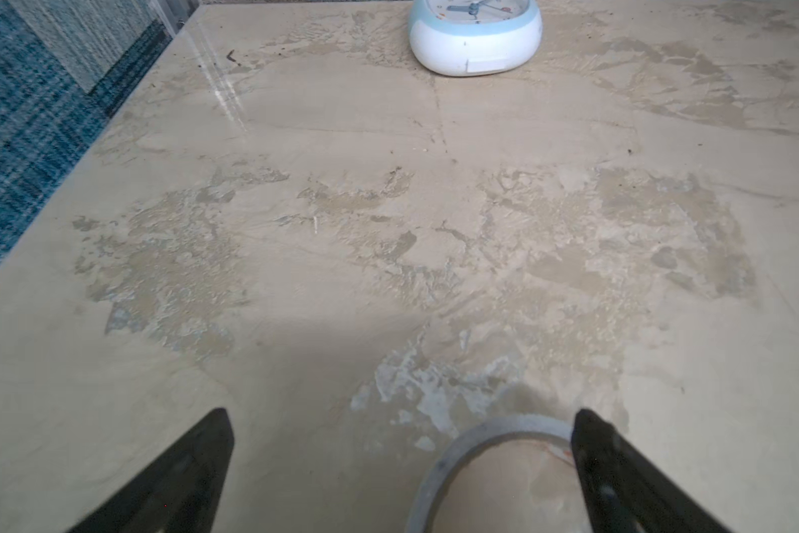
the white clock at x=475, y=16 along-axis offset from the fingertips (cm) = 25
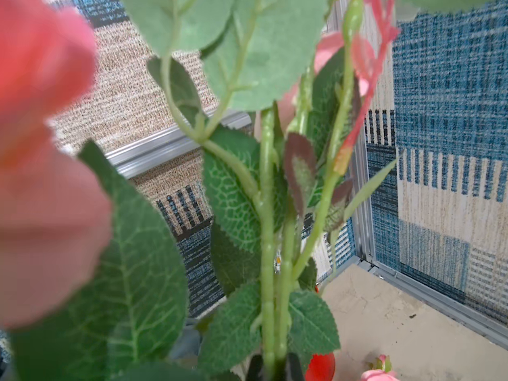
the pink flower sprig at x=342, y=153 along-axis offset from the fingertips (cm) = 3
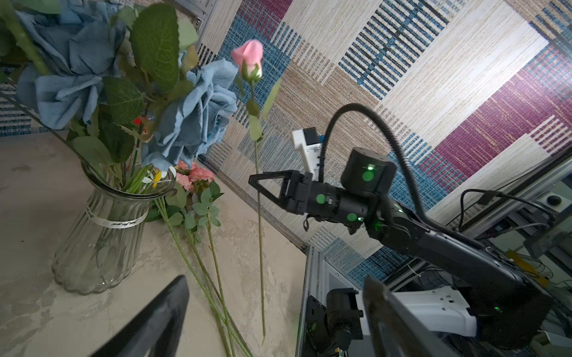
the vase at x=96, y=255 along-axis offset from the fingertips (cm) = 12
